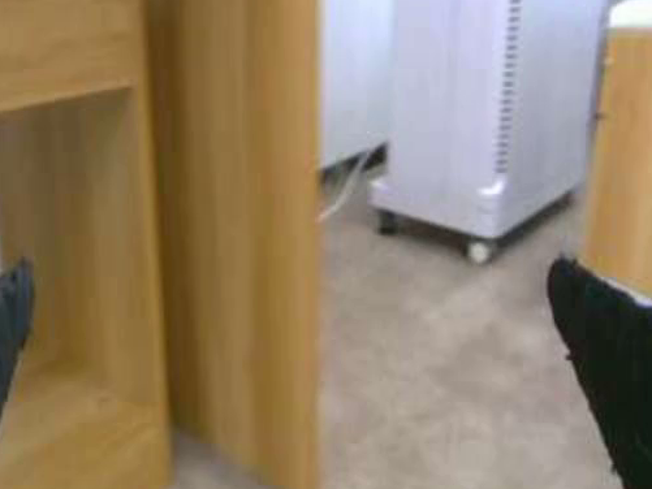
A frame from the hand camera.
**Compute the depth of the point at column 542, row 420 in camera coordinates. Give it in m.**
Estimated at 0.91 meters.

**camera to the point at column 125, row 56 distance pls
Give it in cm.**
About 62 centimeters.

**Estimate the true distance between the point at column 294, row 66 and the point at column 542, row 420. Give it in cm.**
Roughly 54 centimeters in a straight line.

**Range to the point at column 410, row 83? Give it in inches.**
I'd say 54 inches.

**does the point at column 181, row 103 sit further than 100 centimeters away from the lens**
no

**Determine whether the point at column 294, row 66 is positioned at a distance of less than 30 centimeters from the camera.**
no

